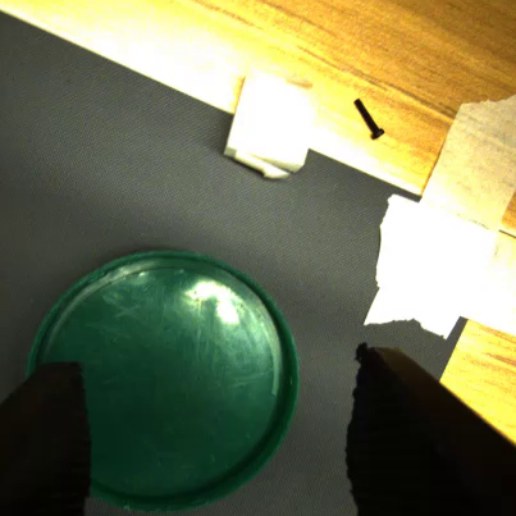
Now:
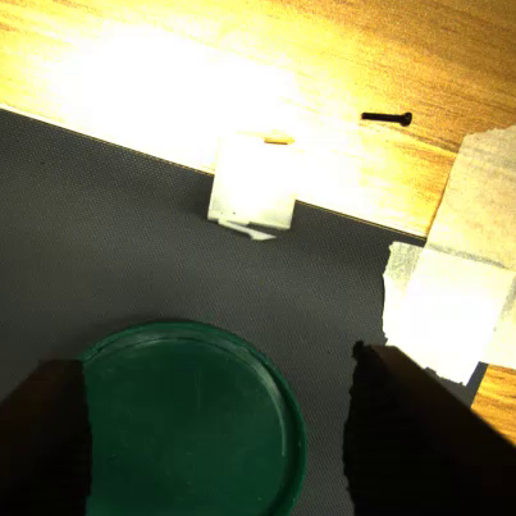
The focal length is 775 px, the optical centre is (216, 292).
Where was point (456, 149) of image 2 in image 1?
[453, 115]
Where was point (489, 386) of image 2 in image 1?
[467, 341]
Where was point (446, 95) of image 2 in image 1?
[447, 65]
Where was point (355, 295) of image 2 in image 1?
[353, 242]
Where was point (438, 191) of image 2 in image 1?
[435, 152]
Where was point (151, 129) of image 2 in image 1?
[177, 62]
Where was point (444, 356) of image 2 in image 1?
[431, 309]
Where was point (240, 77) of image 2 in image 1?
[265, 23]
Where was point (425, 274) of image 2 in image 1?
[418, 229]
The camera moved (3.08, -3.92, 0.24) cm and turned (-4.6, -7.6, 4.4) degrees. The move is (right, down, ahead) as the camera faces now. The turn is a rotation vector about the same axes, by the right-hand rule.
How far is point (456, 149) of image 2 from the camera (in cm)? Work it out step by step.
Same point in image 1: (453, 115)
Lens distortion: small
Corrected for the turn = (453, 115) rotated by (4.6, 7.6, -4.4) degrees = (560, 14)
Disparity in y = 14 − 149 = -135 px
Pixels from centre = 14 − 292 = -278 px
Depth = (focal length × move down − pixels from centre × move ahead) ÷ disparity = (775 × (-3.92) − (-278) × 0.24) ÷ (-135) = (-3038 − (-66.72)) ÷ (-135) = -2971.28 ÷ (-135) = 22.0 cm
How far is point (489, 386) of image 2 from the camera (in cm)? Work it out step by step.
Same point in image 1: (467, 341)
Lens distortion: small
Corrected for the turn = (467, 341) rotated by (4.6, 7.6, -4.4) degrees = (587, 255)
Disparity in y = 255 − 386 = -131 px
Pixels from centre = 255 − 292 = -37 px
Depth = (focal length × move down − pixels from centre × move ahead) ÷ disparity = (775 × (-3.92) − (-37) × 0.24) ÷ (-131) = (-3038 − (-8.88)) ÷ (-131) = -3029.12 ÷ (-131) = 23.1 cm
